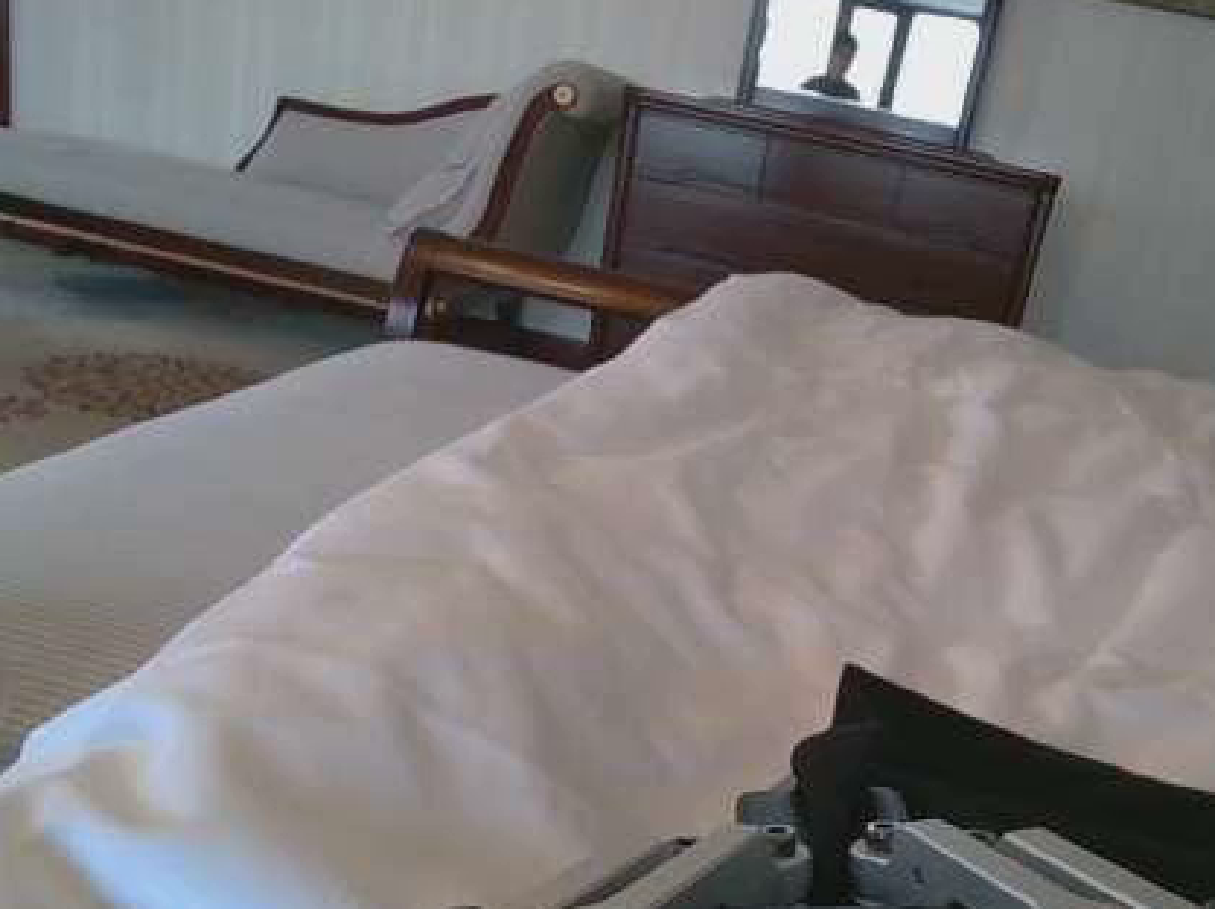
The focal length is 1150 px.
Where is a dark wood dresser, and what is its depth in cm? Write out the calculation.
Location: (726, 187)
Opposite edges: (615, 181), (1037, 249)
Size in the image = √((1037 - 615)² + (249 - 181)²) = 427 px
True size ≈ 114.8 cm
Depth = focal length · true size / size in the image = 1150 · 114.8 / 427 = 309.2 cm
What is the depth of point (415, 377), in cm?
144.0
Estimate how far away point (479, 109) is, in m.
3.452
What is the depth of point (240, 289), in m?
3.517
